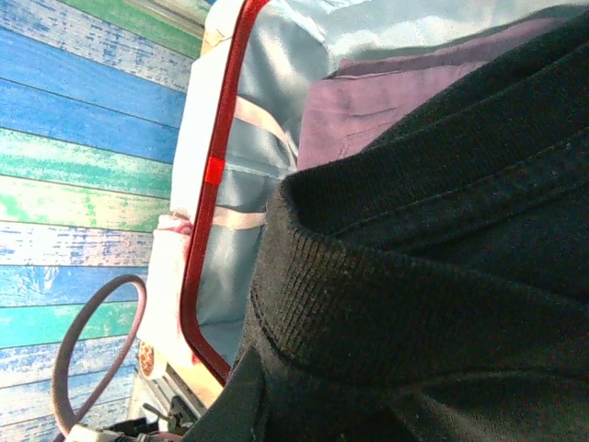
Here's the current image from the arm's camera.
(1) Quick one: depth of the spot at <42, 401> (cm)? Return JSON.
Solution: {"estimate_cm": 73.4}
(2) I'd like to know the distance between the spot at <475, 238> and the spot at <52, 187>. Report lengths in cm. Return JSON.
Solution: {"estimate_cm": 78.1}
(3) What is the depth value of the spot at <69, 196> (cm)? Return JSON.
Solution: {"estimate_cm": 70.1}
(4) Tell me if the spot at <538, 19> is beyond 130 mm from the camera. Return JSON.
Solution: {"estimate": true}
